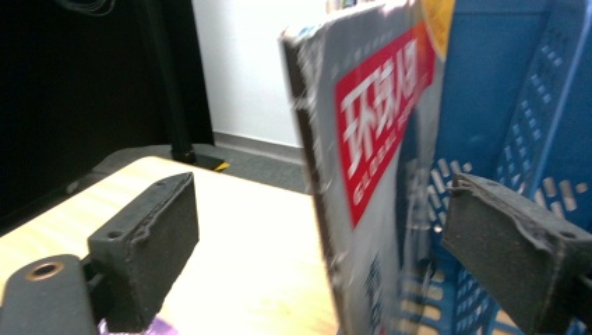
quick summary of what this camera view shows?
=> A magazine or thin book with a red title block stands upright between dark gripper fingers, with a blue perforated plastic basket to the right and a light wood tabletop below.
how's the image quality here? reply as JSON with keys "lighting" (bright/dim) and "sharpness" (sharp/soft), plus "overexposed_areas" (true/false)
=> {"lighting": "bright", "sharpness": "soft", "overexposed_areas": true}
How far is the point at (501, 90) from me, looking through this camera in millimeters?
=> Its depth is about 233 millimetres.
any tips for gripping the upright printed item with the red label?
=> Close the fingers gently on its two flat faces so it doesn't bend or crease.
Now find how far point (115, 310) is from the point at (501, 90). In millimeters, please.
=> It comes to 276 millimetres.
